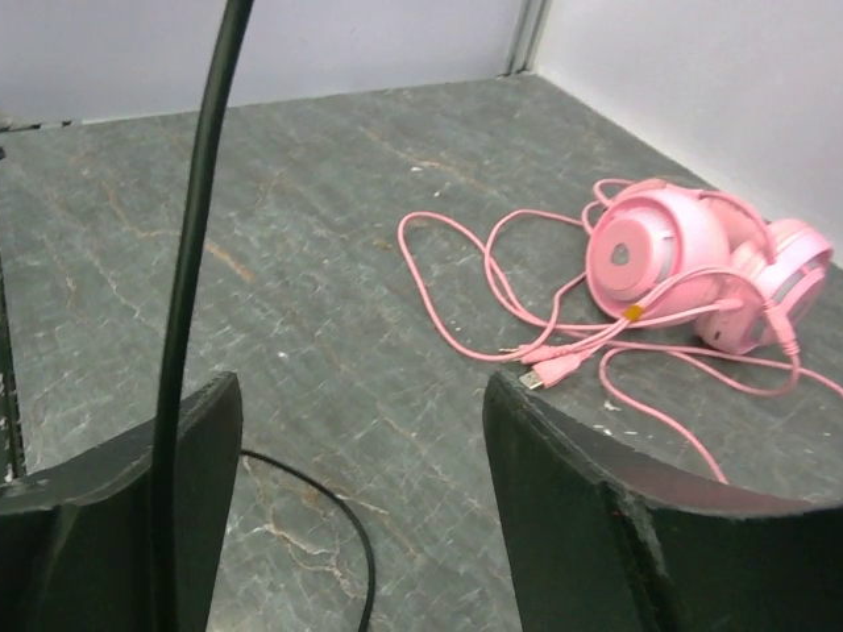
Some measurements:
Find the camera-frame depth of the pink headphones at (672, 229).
Roughly 39.1 centimetres
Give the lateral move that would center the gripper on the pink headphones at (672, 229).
21.1 centimetres to the right
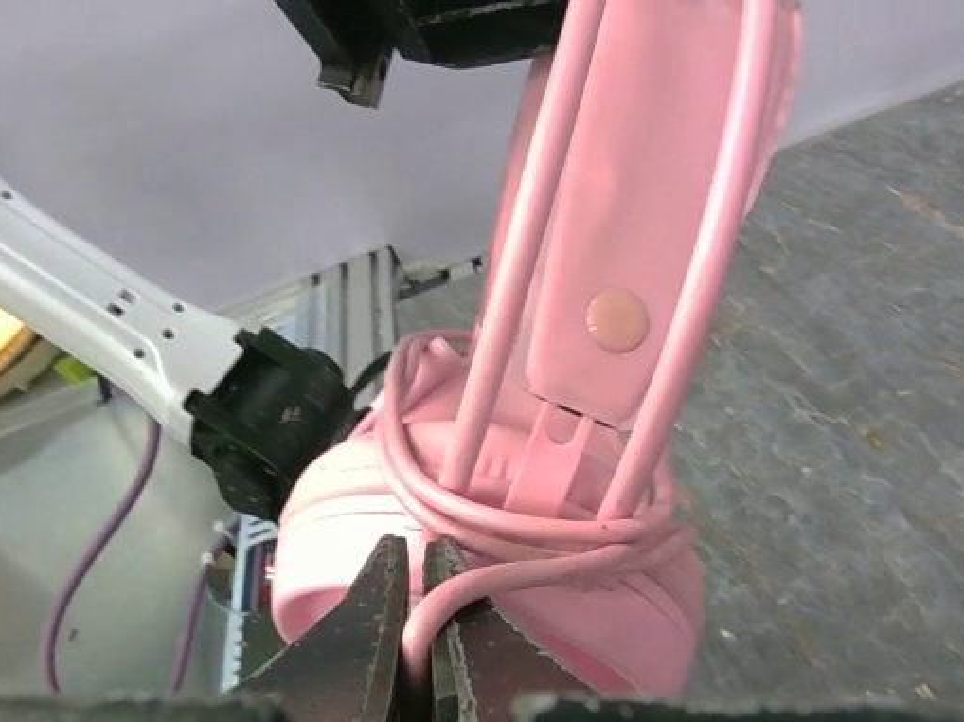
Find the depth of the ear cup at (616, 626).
Roughly 16.0 centimetres
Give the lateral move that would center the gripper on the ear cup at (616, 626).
3.9 centimetres to the right
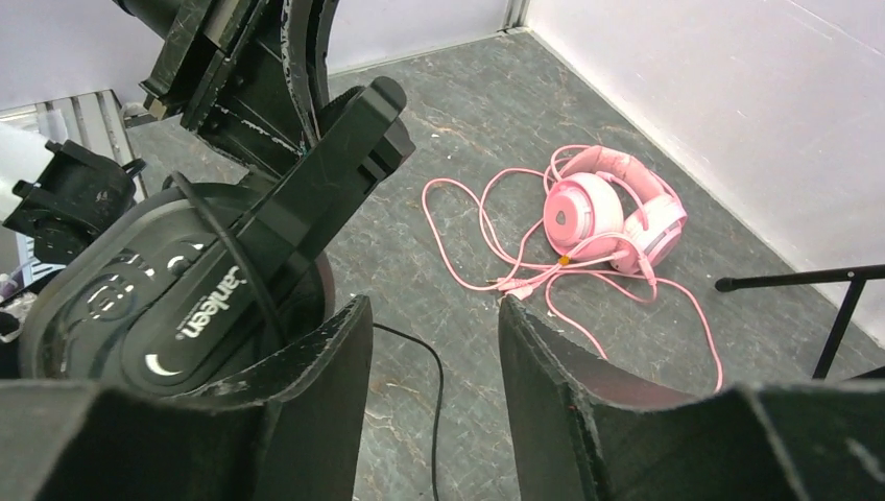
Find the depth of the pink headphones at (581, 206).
Roughly 50.4 centimetres
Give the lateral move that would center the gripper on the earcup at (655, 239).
23.8 centimetres to the right
